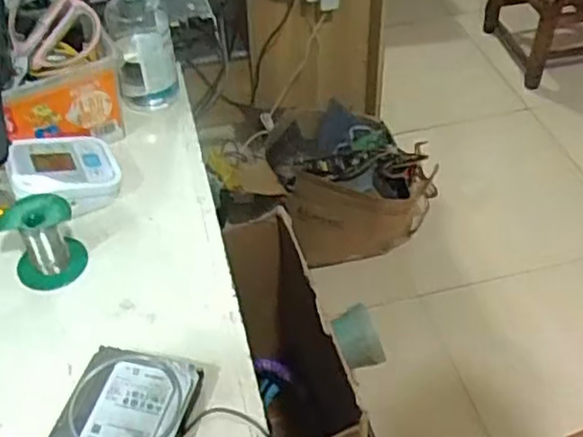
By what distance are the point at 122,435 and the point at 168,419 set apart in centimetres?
3.8

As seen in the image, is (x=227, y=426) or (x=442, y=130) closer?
(x=227, y=426)

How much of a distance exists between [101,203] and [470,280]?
1172 millimetres

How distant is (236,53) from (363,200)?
46.8 centimetres

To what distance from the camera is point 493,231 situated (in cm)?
184.1

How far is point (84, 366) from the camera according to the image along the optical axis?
0.623 meters

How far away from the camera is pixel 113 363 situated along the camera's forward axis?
60.3 cm

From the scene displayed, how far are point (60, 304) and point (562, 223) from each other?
59.79 inches

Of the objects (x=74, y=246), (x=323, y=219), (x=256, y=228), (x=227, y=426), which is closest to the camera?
(x=227, y=426)

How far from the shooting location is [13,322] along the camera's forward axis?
0.652 meters

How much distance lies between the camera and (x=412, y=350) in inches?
61.57

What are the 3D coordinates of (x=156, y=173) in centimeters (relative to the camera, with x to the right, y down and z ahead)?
(-15.0, -5.0, 77.7)

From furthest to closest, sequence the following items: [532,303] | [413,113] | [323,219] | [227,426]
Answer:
[413,113], [532,303], [323,219], [227,426]

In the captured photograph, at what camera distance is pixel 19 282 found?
67.7cm

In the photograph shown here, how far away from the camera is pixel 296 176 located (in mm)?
1479

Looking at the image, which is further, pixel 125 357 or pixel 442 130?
pixel 442 130

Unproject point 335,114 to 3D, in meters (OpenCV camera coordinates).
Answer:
(0.100, -0.236, 1.590)

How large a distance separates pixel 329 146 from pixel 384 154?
0.130m

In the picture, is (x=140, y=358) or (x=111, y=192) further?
(x=111, y=192)

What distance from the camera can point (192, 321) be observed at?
0.664 meters

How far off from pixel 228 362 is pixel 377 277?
1068 mm

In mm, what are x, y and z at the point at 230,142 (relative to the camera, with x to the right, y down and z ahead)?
(-160, -197, 1821)

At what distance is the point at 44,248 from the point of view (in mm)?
667
